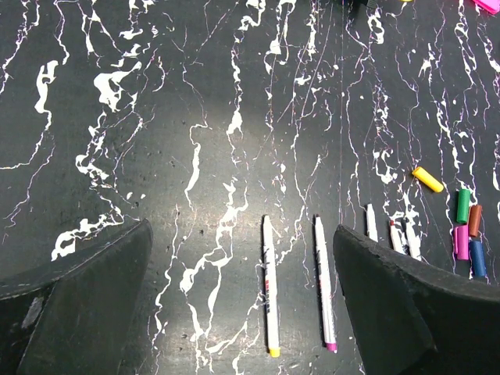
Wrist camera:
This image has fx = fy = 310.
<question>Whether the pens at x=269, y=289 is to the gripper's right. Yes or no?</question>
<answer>yes</answer>
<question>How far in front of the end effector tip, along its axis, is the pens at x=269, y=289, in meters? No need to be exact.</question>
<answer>0.03 m or so.</answer>
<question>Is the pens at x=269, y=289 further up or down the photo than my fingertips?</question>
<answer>The pens at x=269, y=289 is further down in the photo.</answer>
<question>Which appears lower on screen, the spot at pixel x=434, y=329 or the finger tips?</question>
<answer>In the frame, the spot at pixel x=434, y=329 appears lower than the finger tips.</answer>
